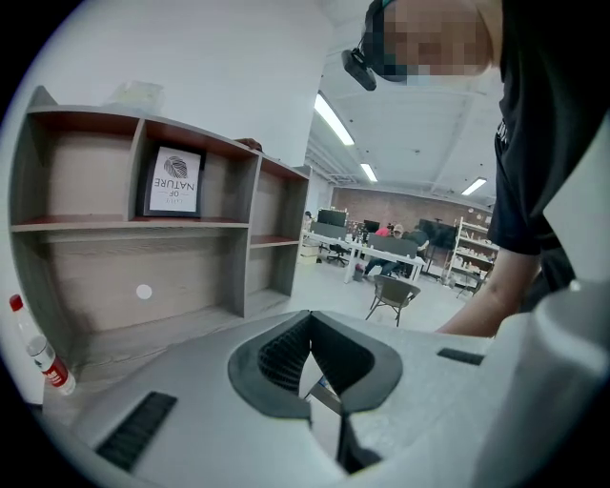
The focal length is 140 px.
[request] The spot at [352, 284] is how far from the camera? In meters, please.
[reply] 2.59
[request] Kindly provide the distance between the spot at [365, 200] and the spot at [396, 194]. In meters, please.
[reply] 1.01
[request] Is the spot at [365, 200] farther from the camera than the spot at [263, 275], or is it the other way around?
[reply] spot at [365, 200]
[request] need distance the spot at [263, 275] to the spot at [289, 219]
In meters, please.
[reply] 0.30
[request] Depth to the spot at [335, 171], please. In meters, please.
[reply] 3.92
